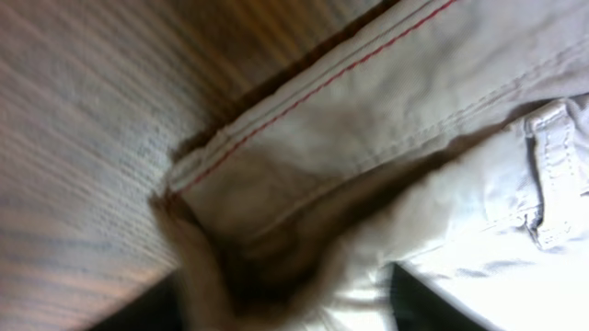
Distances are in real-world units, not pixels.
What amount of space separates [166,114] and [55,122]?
0.100 feet

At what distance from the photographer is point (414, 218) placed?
101 mm

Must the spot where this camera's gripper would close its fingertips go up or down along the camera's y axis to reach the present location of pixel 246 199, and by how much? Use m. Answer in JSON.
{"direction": "up", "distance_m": 0.023}

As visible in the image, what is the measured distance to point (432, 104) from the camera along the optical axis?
85 millimetres

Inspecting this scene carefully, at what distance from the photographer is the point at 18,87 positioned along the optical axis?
7.6cm

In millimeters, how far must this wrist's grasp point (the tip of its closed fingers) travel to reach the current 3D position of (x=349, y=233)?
25

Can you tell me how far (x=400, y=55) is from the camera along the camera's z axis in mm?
78

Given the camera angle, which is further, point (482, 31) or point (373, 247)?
point (373, 247)

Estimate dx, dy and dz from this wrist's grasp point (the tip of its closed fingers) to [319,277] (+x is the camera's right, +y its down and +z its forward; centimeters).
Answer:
(1.0, 0.9, 1.9)

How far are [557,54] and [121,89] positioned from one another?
119 mm

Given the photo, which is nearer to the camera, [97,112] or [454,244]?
[97,112]

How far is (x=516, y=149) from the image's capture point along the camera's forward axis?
0.310ft

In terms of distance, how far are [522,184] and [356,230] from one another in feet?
0.189

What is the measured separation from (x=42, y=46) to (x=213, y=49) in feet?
0.133

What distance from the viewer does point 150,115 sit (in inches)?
3.27

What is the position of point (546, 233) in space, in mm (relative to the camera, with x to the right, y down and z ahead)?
(97, 26, 115)

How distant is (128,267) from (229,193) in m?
0.058

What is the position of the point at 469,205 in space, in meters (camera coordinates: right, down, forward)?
(0.059, 0.013, 0.100)

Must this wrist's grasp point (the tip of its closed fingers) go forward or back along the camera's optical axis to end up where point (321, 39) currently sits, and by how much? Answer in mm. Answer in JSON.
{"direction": "back", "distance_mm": 19}

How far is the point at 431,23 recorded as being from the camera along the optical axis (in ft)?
0.244

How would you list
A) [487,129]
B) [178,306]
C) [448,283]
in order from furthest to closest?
[448,283]
[487,129]
[178,306]

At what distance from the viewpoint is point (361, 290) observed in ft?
0.386

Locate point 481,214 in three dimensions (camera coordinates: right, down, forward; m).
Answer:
(0.064, 0.017, 0.102)

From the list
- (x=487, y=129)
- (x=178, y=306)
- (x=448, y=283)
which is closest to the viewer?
(x=178, y=306)

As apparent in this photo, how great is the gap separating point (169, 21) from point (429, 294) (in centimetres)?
8.9

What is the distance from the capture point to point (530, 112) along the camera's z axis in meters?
0.090

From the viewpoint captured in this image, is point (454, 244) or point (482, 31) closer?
point (482, 31)
